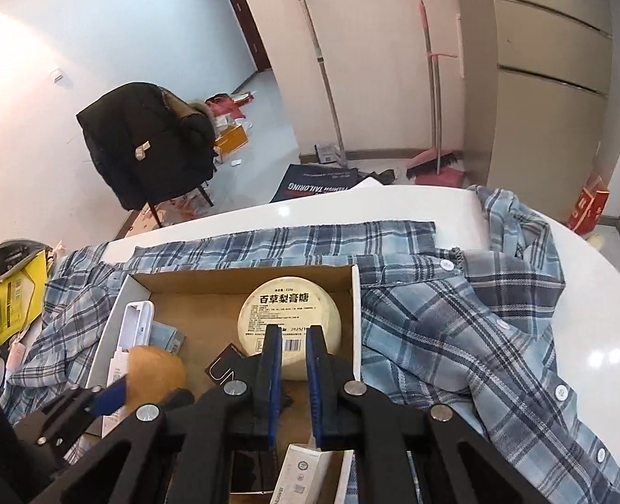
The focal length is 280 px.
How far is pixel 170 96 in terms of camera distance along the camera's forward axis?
1.061 metres

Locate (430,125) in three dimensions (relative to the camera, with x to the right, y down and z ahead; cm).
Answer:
(62.4, -64.5, 126.2)

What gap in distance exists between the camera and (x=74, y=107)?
3.901 feet

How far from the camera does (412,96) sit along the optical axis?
1.170 m

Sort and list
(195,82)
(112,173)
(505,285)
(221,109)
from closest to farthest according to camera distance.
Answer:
(505,285)
(112,173)
(221,109)
(195,82)

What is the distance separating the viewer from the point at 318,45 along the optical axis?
107.1 cm

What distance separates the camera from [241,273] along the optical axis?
23.6 centimetres

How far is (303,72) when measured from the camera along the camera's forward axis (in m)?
1.201

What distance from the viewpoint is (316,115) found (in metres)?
1.387

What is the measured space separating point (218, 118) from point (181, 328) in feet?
7.041

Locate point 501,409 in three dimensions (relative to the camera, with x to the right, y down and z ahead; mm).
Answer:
(124, 97, 128)

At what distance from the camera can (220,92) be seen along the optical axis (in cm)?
280.5

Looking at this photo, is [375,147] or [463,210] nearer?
[463,210]

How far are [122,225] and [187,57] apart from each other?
1.859 m

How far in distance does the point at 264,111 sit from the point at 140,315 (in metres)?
2.699

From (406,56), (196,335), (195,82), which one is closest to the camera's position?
(196,335)

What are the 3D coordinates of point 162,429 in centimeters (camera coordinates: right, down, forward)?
(-3.9, 4.8, 5.7)

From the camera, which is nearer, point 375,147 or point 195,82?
point 375,147

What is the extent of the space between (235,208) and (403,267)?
4.885 feet

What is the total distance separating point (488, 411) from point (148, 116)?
4.716ft

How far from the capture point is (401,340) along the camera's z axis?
202mm

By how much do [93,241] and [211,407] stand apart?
6.583 ft

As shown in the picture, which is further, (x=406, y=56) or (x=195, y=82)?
(x=195, y=82)
